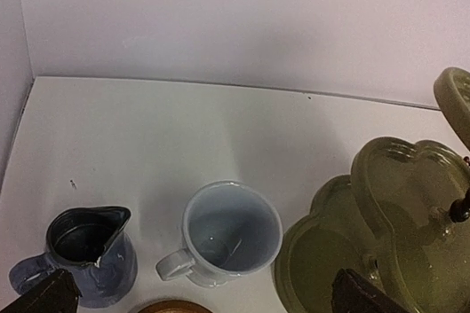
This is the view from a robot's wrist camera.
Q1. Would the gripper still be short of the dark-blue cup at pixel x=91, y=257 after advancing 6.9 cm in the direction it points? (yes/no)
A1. Yes.

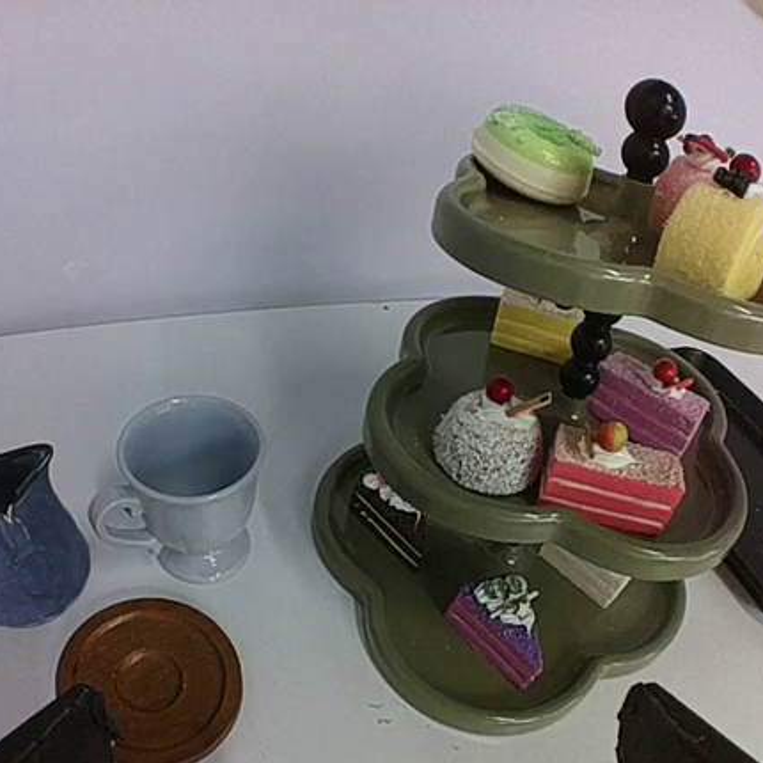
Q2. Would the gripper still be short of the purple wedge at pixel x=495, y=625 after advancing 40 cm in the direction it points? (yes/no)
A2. No.

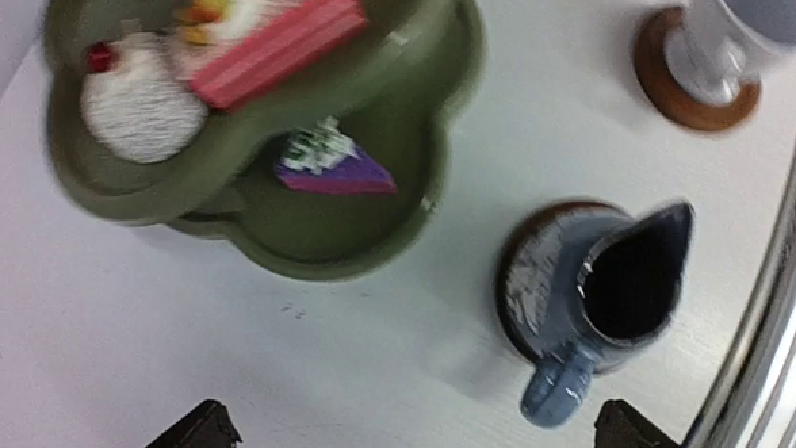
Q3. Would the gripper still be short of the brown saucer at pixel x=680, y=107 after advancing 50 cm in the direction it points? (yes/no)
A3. No.

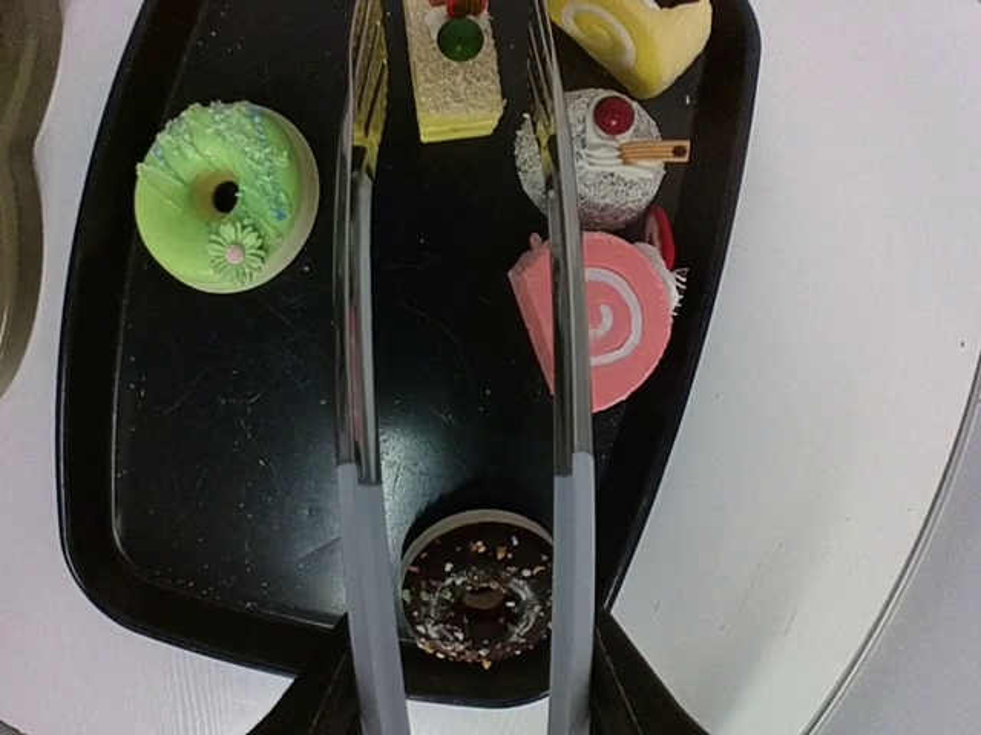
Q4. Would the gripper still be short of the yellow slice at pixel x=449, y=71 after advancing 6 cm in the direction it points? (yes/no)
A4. Yes.

